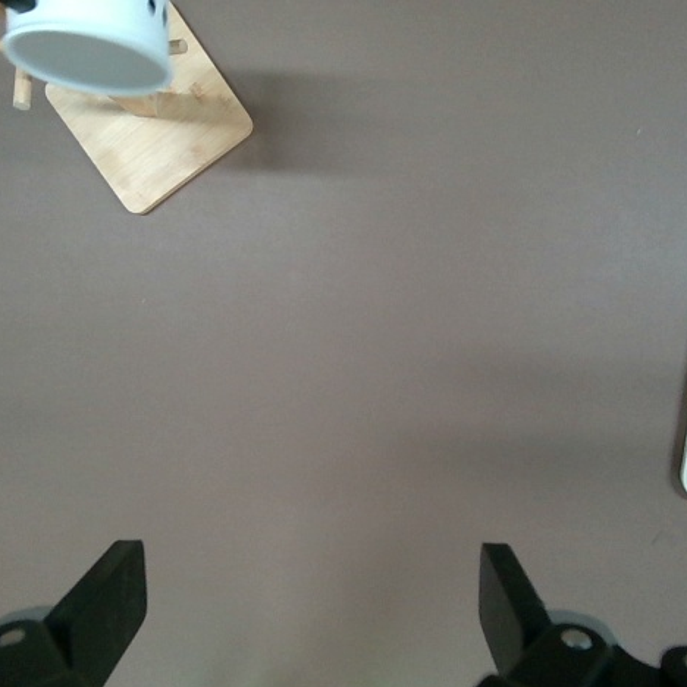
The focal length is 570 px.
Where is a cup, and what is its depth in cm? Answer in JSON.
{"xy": [103, 47], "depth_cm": 33.5}
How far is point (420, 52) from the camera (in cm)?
57.3
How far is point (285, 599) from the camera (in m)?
0.66
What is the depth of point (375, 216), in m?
0.59
